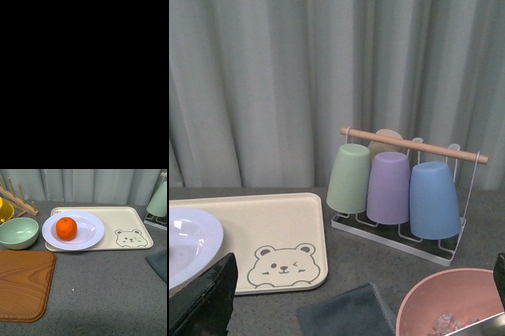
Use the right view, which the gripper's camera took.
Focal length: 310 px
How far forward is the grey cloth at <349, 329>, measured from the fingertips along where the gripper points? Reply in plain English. Roughly 18.3 cm.
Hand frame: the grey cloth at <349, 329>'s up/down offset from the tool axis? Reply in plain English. 28.7 cm down in the wrist view.
